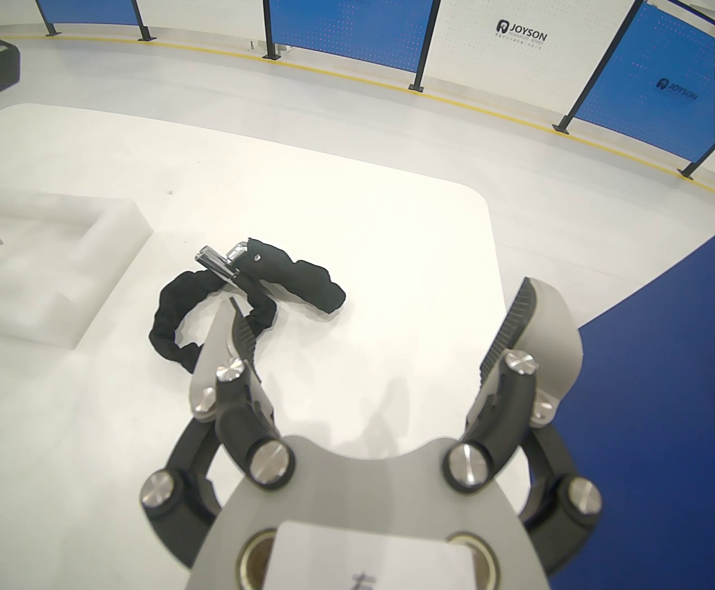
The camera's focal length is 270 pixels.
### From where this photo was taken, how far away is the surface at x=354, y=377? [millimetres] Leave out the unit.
257

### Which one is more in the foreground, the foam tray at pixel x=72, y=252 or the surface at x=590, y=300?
foam tray at pixel x=72, y=252

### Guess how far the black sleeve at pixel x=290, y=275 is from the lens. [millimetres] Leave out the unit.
258

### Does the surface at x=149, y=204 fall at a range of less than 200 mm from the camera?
no

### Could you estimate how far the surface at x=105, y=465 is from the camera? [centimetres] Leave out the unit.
18.8

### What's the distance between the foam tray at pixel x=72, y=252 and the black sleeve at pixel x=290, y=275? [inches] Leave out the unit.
8.4

